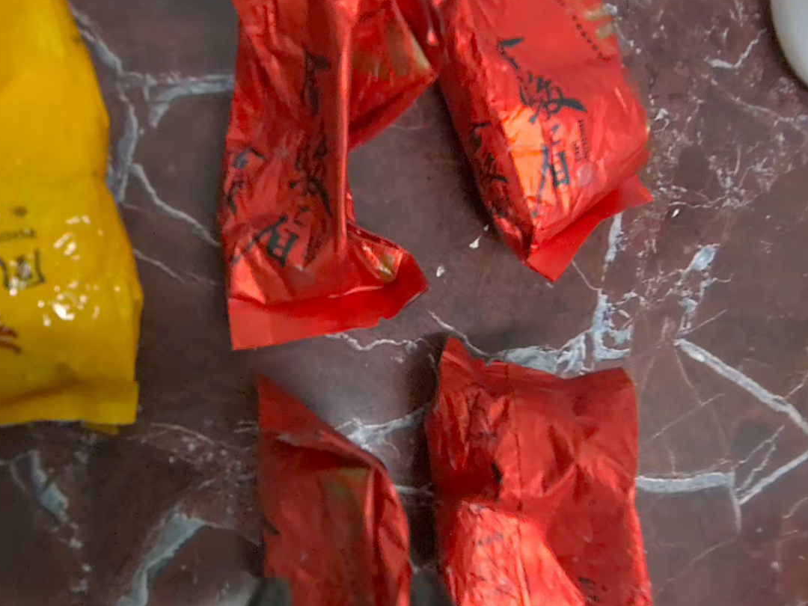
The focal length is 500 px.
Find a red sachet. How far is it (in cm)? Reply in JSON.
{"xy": [550, 119], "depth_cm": 13.8}
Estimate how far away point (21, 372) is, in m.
0.098
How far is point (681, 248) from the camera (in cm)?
19.2
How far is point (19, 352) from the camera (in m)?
0.096
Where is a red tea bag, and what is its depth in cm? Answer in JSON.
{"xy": [530, 434], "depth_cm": 12.6}
